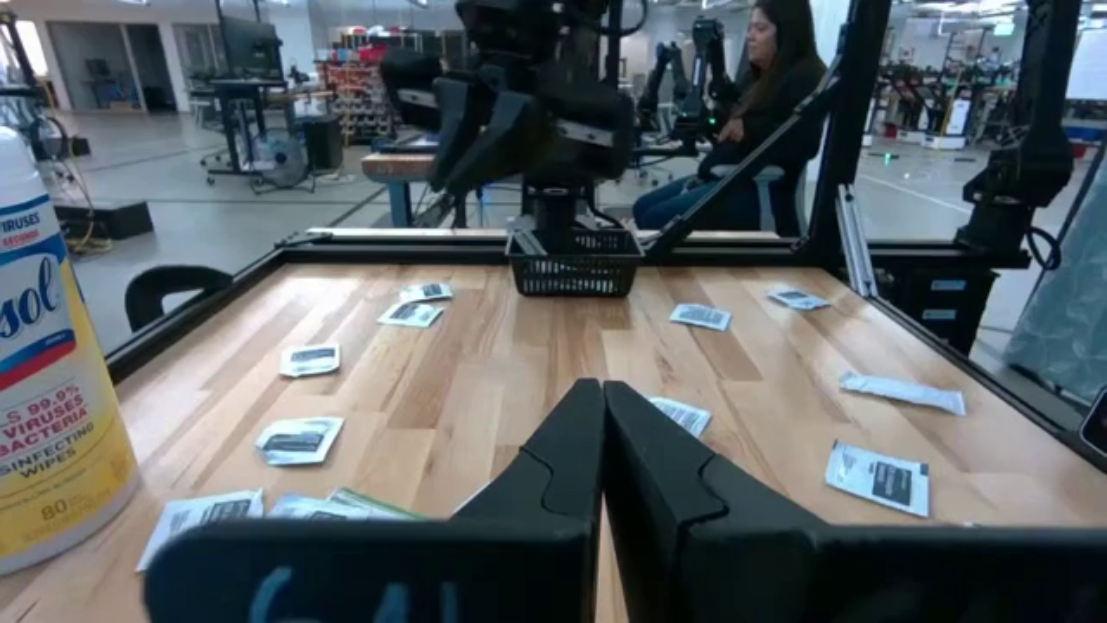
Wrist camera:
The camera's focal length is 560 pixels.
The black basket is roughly 14 cm across.
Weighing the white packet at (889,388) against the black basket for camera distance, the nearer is the white packet.
